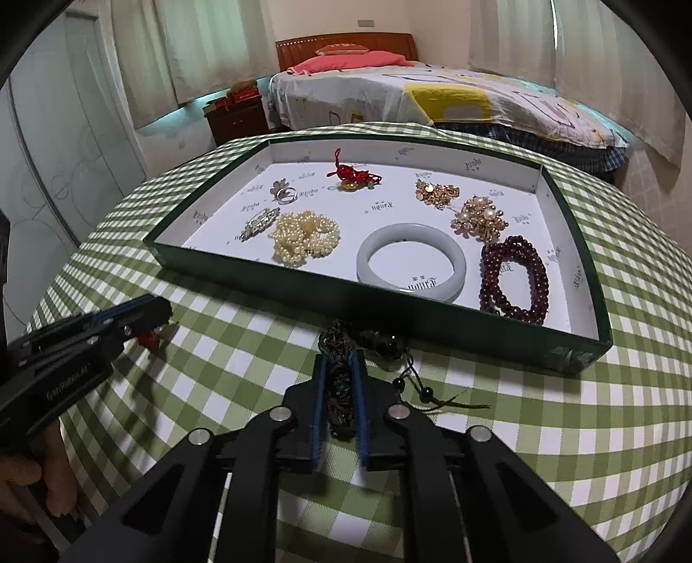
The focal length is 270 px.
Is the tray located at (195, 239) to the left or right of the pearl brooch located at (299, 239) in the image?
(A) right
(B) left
B
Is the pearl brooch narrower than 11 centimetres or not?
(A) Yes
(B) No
A
